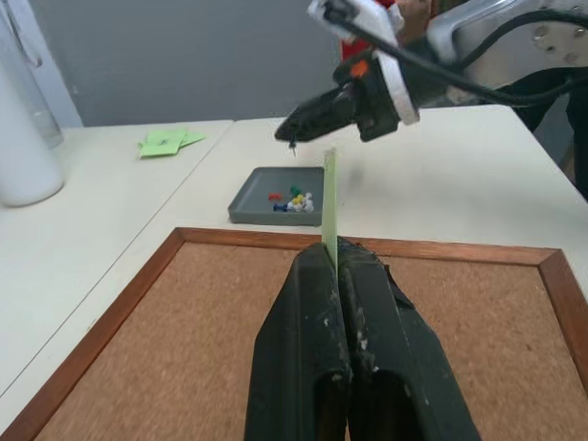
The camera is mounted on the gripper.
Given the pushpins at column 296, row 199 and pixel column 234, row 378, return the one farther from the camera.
The pushpins at column 296, row 199
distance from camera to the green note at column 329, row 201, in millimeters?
Roughly 108 mm
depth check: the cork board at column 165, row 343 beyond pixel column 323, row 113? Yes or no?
No
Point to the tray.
column 249, row 201
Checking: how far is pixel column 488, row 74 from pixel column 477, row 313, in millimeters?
Roughly 154 mm
